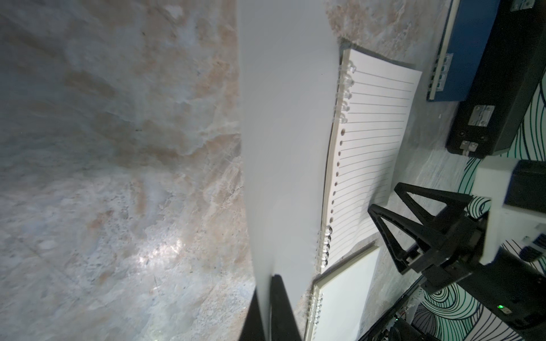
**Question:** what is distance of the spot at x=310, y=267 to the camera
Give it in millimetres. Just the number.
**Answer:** 232

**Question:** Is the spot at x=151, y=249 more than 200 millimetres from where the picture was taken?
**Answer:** no

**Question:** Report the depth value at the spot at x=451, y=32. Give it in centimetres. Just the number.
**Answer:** 23.8

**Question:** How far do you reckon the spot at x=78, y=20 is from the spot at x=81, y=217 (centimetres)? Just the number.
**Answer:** 8.6

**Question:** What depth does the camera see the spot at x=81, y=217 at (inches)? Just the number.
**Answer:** 3.9

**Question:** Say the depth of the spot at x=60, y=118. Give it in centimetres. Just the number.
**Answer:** 8.5

